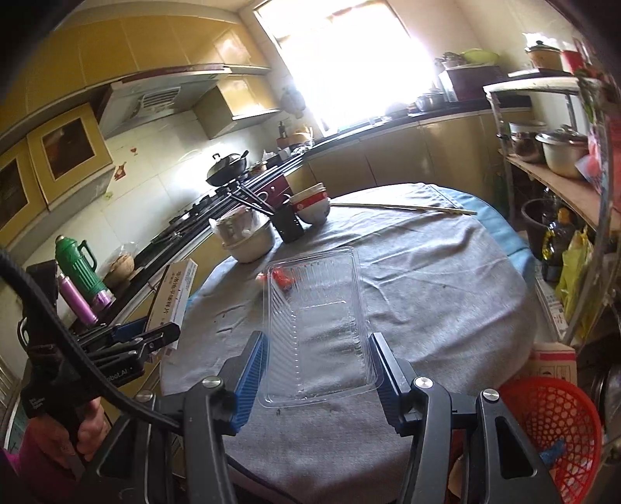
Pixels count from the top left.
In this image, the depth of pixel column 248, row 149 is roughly 1.908 m.
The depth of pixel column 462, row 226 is 0.390 m.
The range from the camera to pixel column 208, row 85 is 1.107 m.
